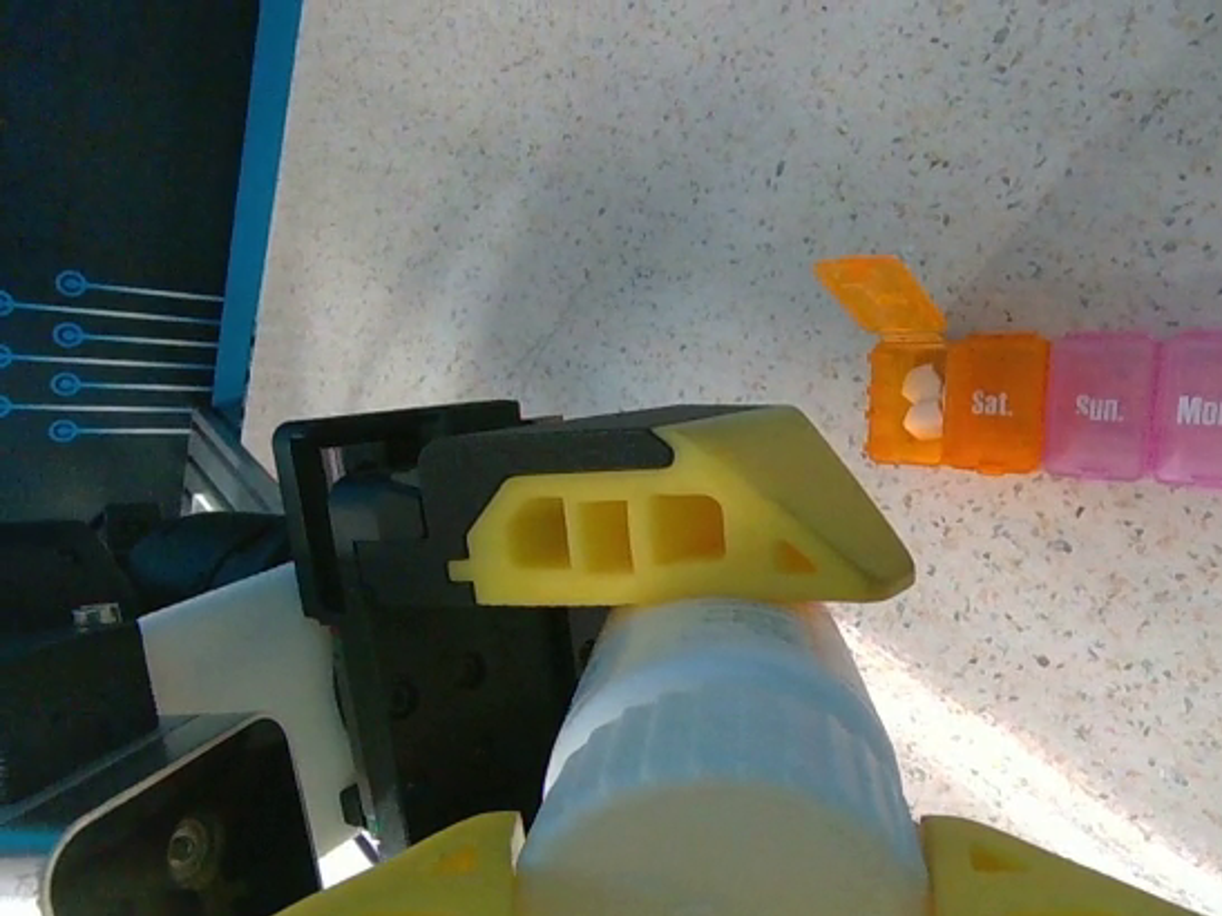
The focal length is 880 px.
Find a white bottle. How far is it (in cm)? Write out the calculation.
Position in the image: (722, 905)
Edge pixels: (528, 836), (914, 836)
Span in the image = 914 − 528 = 386 px
True span ≈ 3.5 cm
Depth = focal length × true span / span in the image = 880 × 3.5 / 386 = 8.0 cm
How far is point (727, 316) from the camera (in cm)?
34.1
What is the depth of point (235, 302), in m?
0.647
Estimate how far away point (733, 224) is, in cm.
33.4
